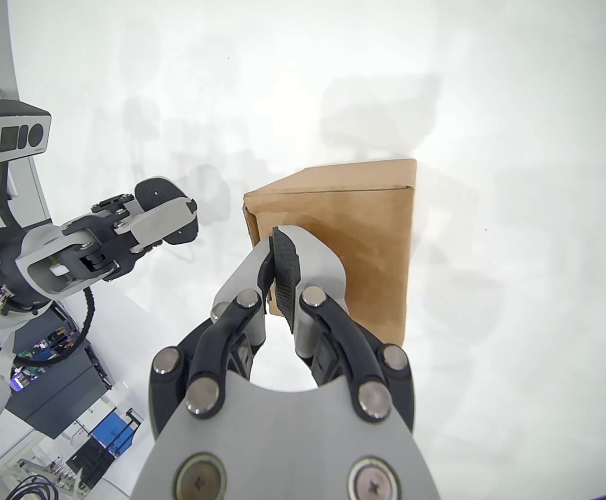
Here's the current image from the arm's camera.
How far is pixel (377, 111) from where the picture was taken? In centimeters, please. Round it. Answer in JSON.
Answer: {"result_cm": 14}
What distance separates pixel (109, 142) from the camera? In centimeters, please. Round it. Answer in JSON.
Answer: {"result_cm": 27}
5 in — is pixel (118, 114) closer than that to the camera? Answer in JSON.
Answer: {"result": false}
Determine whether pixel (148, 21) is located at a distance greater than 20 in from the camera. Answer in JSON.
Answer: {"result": false}
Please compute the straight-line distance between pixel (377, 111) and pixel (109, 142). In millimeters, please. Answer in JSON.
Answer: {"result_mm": 314}
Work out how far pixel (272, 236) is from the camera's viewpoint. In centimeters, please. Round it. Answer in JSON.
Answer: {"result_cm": 12}
